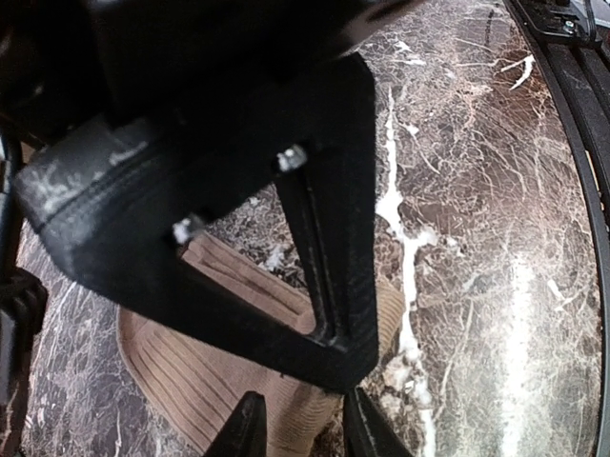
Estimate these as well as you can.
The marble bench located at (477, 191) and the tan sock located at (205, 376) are 16.7cm apart.
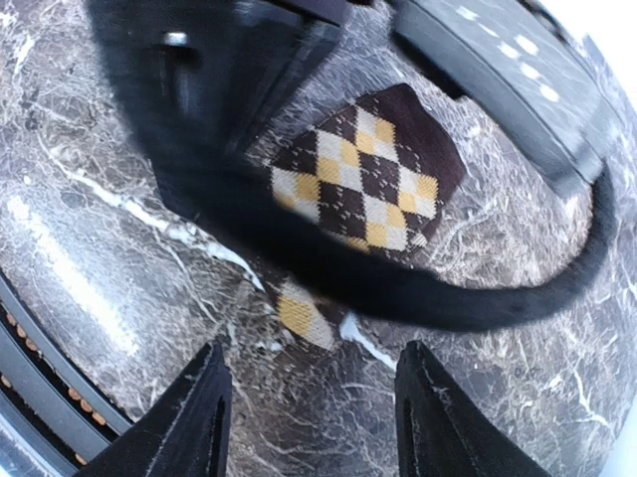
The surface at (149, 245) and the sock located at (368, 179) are 11.4cm apart.
